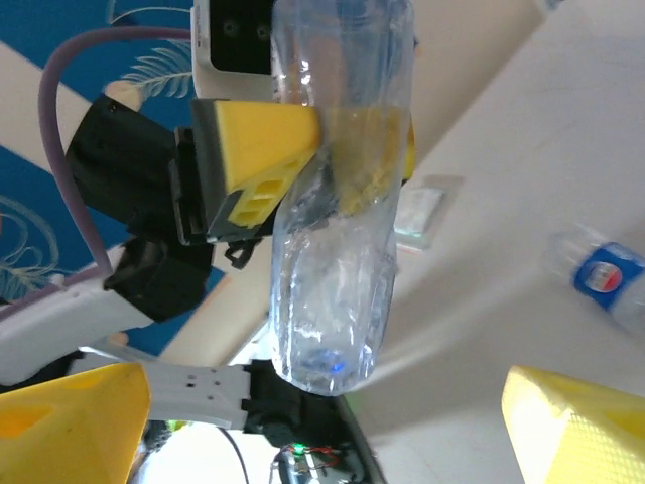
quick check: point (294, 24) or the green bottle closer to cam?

not in frame

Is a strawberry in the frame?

nope

Where along the depth axis is point (541, 61), counting from the camera (millimeters)?

623

depth check: the blue-labelled bottle vs point (159, 430), which is farther

point (159, 430)

